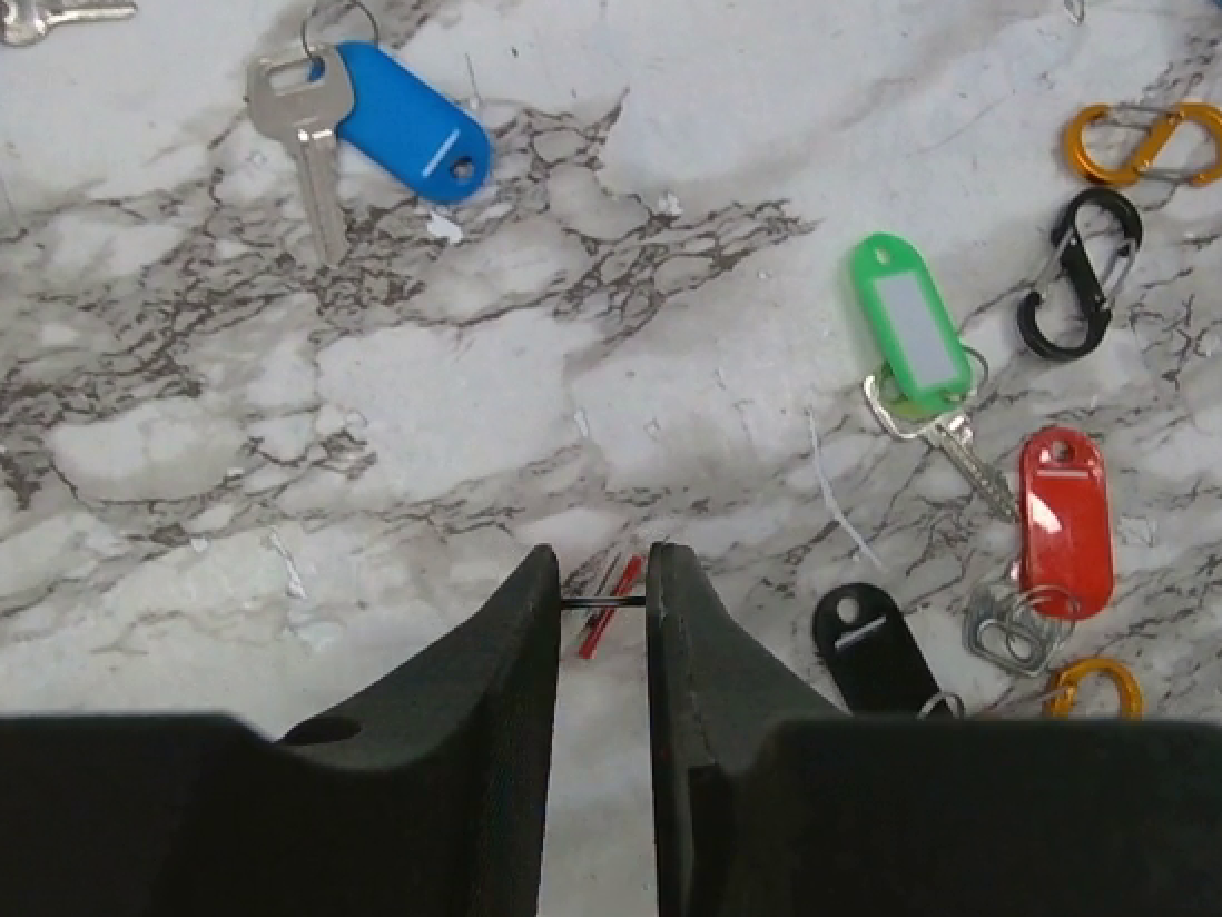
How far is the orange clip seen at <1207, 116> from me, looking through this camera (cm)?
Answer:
About 23.8 cm
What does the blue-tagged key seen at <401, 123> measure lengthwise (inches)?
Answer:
About 1.5 in
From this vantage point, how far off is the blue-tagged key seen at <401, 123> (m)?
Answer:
About 0.205 m
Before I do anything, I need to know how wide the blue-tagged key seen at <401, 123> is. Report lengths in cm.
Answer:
About 2.2 cm
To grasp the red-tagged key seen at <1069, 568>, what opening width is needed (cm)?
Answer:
About 2.3 cm
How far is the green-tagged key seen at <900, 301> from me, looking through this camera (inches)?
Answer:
About 8.6 in
